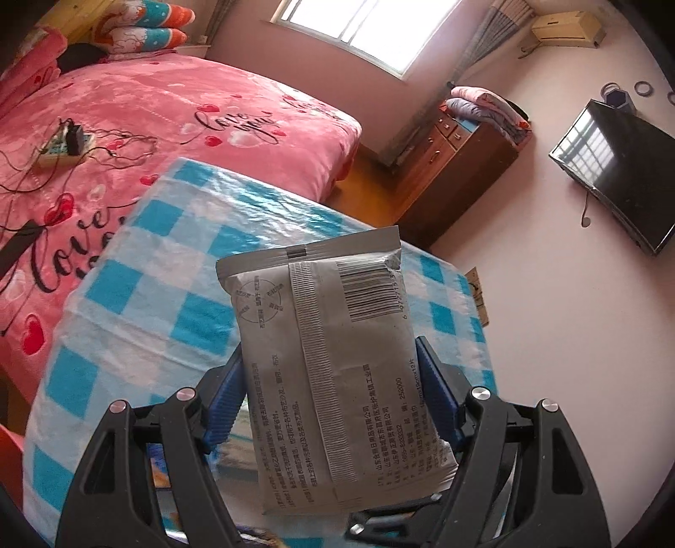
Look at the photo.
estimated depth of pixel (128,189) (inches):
14.6
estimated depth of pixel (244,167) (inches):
21.7
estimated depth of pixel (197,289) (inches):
9.7
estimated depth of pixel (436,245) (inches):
64.6
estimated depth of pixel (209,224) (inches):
11.9
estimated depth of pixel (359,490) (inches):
3.1
